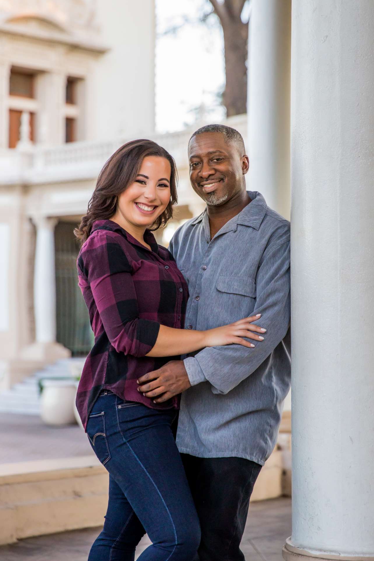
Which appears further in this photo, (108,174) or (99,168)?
(99,168)

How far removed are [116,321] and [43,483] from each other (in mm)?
2979

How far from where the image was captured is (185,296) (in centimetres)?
289

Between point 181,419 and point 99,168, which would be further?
point 99,168

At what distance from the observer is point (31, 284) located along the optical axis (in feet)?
64.6

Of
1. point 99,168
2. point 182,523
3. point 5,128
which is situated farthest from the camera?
point 5,128

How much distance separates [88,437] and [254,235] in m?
0.83

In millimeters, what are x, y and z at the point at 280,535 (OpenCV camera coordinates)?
(539, 1462, 5164)

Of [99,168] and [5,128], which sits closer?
[99,168]

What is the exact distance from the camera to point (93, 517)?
5434 millimetres

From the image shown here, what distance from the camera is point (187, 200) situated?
15031 millimetres

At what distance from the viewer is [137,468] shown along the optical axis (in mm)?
2584

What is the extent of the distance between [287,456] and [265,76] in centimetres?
260

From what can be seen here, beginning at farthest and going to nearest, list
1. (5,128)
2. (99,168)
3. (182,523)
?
(5,128) > (99,168) > (182,523)

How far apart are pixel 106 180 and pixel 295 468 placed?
1.07m

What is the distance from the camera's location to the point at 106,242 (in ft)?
8.66

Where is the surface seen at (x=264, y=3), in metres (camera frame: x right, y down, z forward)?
(0.52, -1.85, 5.92)

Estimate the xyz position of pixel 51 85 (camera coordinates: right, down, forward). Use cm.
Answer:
(-344, -492, 2235)

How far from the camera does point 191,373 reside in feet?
8.87

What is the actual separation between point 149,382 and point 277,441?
149 inches

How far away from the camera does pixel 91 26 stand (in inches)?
903

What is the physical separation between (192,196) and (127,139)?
4.11 metres

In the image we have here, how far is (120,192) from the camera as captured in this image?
281 centimetres
